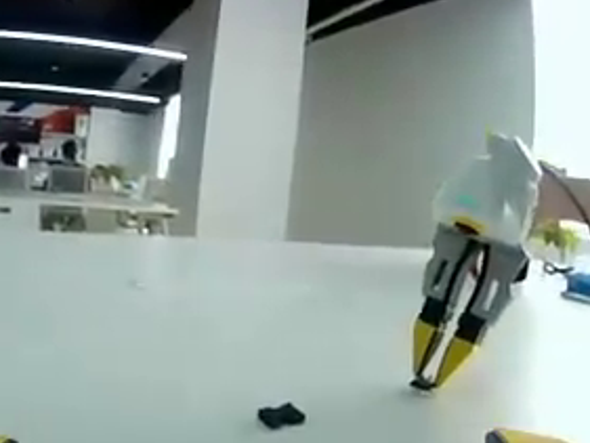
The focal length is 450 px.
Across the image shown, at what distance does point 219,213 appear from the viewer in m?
3.47

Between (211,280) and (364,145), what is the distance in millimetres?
3377

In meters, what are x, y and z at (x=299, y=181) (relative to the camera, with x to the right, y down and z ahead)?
(0.048, -0.425, 4.772)

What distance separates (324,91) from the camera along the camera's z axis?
4.47 m

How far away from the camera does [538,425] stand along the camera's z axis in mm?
299

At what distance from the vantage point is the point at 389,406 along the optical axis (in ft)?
1.08

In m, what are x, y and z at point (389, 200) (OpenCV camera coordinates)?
(0.778, -0.173, 3.609)

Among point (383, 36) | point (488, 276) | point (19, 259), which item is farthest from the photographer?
point (383, 36)

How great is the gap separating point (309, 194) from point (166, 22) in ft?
8.09

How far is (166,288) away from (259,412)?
0.38 metres

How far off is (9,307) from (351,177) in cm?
374.3

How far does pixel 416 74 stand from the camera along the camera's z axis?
339.0 cm

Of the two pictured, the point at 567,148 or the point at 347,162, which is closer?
the point at 567,148

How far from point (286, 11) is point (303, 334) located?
3.64 meters

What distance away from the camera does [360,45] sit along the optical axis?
4.01m

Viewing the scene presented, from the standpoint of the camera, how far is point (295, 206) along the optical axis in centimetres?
483.1

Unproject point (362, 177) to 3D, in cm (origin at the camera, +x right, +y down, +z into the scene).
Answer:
(59.7, -38.8, 390.7)

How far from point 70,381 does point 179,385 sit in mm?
85

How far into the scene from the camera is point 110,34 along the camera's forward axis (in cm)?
466.4

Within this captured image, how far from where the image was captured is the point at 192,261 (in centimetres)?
88.0

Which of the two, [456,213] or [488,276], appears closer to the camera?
[456,213]

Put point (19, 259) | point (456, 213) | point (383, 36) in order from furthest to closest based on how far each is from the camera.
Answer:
point (383, 36)
point (19, 259)
point (456, 213)

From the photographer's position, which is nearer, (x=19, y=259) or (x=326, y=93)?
(x=19, y=259)
